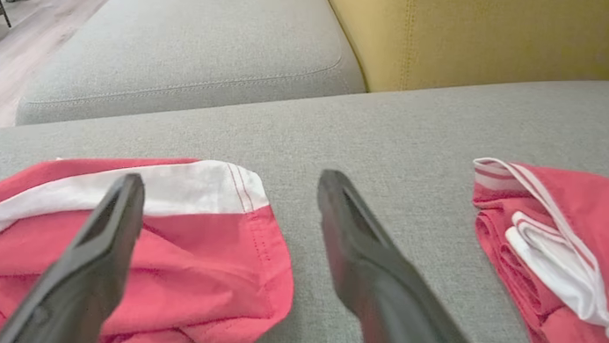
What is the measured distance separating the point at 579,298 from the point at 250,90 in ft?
1.554

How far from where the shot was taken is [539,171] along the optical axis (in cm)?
29.7

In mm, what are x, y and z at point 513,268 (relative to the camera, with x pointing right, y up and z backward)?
(114, -53, -266)

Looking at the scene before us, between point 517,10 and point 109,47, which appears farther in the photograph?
point 109,47

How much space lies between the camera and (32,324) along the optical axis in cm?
6.4

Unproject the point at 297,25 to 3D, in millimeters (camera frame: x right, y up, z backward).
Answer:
(-12, 243, -723)

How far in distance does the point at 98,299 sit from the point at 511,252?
24.8 centimetres

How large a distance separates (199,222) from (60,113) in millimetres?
487

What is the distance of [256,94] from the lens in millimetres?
619

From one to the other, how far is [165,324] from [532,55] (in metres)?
0.543

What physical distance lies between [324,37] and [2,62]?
173.5 centimetres

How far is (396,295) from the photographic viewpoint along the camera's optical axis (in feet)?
0.256

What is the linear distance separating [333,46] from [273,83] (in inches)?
5.06

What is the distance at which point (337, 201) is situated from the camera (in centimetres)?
10.1

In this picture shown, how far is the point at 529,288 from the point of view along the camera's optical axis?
0.843 feet

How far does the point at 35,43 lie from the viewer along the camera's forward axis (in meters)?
1.884

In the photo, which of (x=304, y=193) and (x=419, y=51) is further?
(x=419, y=51)

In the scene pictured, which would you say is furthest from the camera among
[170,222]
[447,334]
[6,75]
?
[6,75]

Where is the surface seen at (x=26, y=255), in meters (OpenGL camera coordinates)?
(-0.148, -0.046, -0.211)

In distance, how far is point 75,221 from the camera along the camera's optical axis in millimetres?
215

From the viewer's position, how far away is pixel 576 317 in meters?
0.231

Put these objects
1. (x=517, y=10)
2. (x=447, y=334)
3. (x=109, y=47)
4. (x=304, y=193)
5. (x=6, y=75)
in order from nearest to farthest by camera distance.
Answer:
(x=447, y=334), (x=304, y=193), (x=517, y=10), (x=109, y=47), (x=6, y=75)

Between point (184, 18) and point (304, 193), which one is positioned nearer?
point (304, 193)
